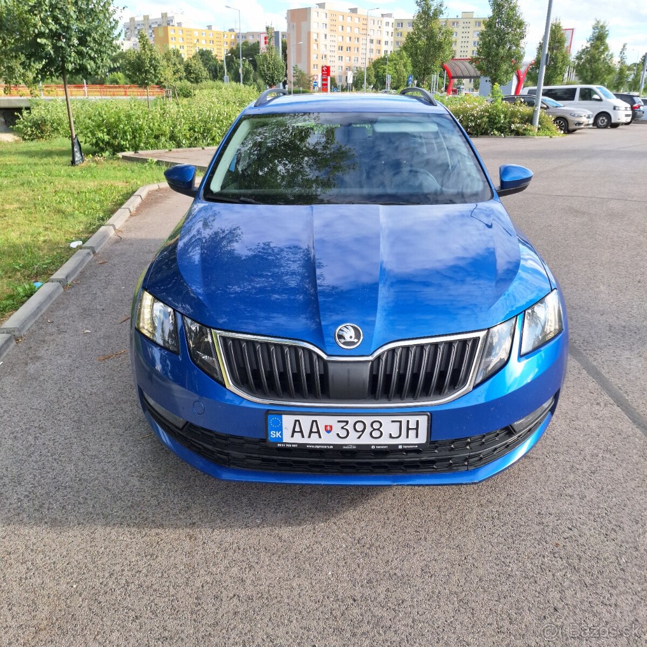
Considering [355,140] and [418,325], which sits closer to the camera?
[418,325]

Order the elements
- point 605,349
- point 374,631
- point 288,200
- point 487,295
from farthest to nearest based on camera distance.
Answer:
1. point 605,349
2. point 288,200
3. point 487,295
4. point 374,631

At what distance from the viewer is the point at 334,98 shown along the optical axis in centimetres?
428

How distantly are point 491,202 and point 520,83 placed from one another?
140ft

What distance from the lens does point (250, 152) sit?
3.78 metres

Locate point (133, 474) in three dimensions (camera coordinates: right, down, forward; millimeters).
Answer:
(-856, 678, 2844)

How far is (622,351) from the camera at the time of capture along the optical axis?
4.11 meters

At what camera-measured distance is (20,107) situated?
3681 centimetres

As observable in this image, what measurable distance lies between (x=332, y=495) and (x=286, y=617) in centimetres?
70

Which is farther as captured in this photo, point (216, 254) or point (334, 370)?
point (216, 254)

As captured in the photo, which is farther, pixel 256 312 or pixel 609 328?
pixel 609 328

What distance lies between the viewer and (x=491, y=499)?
2645mm

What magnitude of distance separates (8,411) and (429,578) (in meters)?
2.45

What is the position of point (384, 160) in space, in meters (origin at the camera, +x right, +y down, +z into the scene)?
(0.35, -0.92, 3.57)

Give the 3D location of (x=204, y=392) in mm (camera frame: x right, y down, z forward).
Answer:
(-431, 248, 2279)

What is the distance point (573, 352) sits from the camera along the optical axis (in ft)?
13.4

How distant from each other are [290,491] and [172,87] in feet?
156

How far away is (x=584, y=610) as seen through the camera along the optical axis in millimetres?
2066

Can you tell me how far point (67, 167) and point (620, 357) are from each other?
1211 cm

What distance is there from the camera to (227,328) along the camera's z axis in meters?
2.28

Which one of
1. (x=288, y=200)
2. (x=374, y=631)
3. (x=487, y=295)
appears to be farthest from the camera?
(x=288, y=200)

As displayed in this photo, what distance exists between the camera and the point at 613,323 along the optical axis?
4598 millimetres

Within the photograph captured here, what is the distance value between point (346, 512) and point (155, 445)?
3.47 ft
